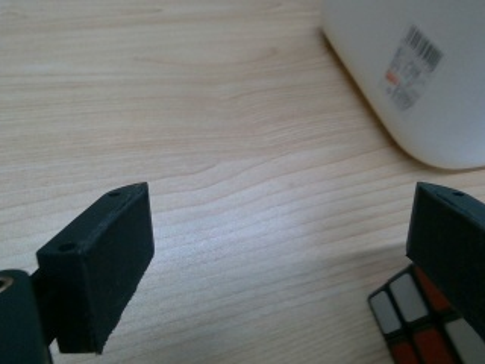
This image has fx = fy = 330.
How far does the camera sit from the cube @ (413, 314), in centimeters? It's roughly 11.5 centimeters from the lens.
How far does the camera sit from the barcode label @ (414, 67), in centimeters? It's roughly 15.9 centimeters from the lens.
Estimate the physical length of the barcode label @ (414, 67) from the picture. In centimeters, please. 3.6 centimeters.
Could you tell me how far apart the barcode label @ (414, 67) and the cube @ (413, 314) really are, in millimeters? About 114 millimeters.
